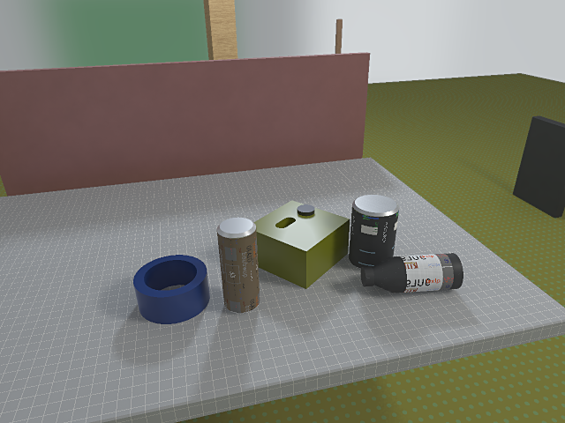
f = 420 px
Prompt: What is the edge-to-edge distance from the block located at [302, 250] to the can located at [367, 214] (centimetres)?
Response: 0.5

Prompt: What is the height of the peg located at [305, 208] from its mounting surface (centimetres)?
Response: 0.7

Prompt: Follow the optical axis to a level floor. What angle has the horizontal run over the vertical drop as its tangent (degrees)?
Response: 63

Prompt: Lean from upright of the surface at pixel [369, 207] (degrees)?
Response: 89

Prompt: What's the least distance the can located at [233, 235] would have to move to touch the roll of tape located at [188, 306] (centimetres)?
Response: 2.4

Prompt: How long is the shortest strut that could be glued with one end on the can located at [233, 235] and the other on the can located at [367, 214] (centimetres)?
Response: 17.4

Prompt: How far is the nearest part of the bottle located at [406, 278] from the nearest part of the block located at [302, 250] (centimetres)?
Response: 6.1

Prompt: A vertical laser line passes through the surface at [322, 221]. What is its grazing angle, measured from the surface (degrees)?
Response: 90

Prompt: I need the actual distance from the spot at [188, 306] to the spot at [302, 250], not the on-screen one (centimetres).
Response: 18.2

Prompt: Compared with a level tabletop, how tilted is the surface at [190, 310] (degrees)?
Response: 90

